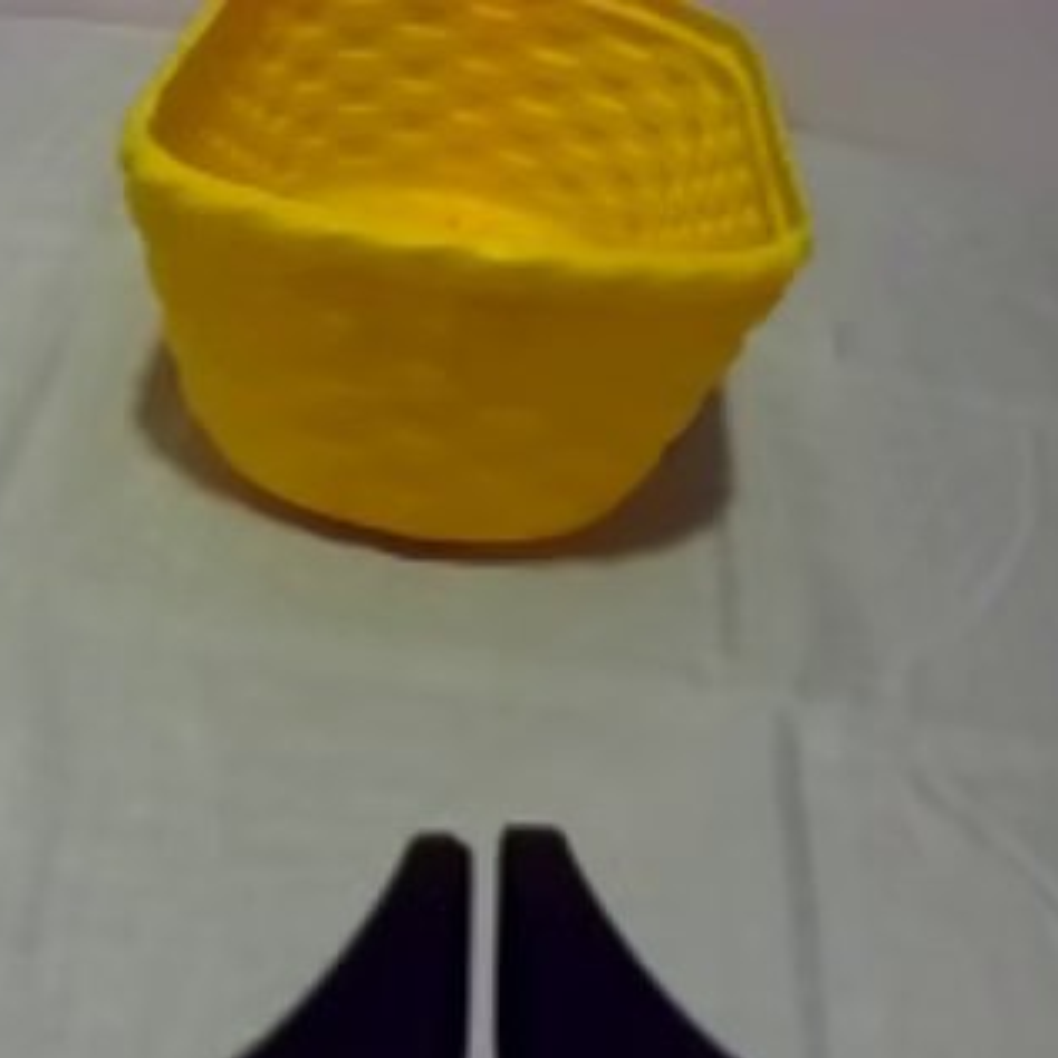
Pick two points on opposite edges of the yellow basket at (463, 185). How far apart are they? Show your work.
Actual span ≈ 16.0 cm
Opposite edges: (152, 271), (795, 271)
Span in the image = 795 - 152 = 643 px
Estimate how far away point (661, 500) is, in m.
0.400
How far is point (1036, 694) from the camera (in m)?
0.377
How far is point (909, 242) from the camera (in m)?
0.552
